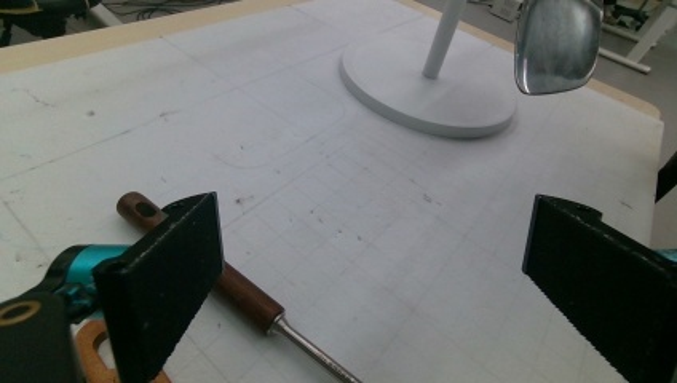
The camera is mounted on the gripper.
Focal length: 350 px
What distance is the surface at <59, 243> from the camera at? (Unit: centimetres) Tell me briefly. The camera sees the surface at <59, 243> at a depth of 20.2 centimetres.
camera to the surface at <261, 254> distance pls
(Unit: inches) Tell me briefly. The surface at <261, 254> sits 8.7 inches from the camera.
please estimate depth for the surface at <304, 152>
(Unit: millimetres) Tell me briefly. Looking through the camera, the surface at <304, 152> is about 293 millimetres away.
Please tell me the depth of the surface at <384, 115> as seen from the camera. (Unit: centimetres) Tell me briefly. From where the picture was taken, the surface at <384, 115> is about 34.8 centimetres away.
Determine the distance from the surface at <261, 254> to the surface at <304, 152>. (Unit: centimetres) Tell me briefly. Straight-line distance, the surface at <261, 254> to the surface at <304, 152>: 10.5 centimetres.
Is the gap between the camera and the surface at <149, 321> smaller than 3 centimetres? Nope
